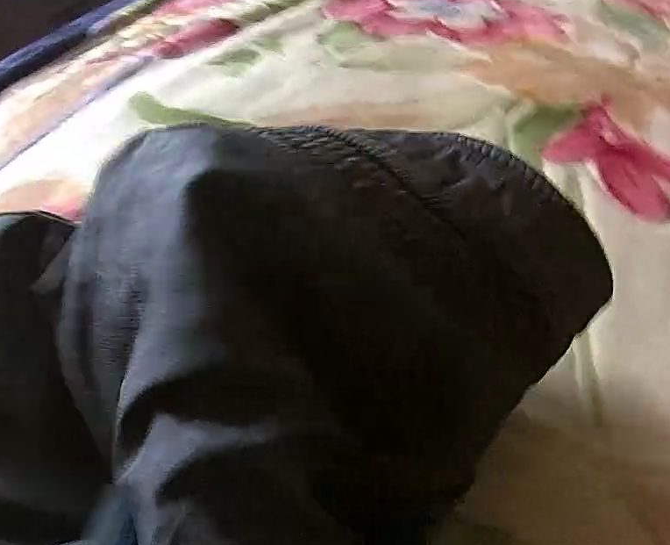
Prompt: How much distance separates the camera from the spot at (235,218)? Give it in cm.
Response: 10.1 cm.

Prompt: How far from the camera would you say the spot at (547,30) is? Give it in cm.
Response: 42.3 cm.

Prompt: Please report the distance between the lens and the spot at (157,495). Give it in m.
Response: 0.078 m.

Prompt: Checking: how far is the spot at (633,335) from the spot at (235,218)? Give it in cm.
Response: 17.0 cm.

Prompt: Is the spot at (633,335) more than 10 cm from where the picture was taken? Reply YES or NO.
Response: YES.

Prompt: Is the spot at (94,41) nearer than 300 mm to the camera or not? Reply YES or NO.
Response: NO.

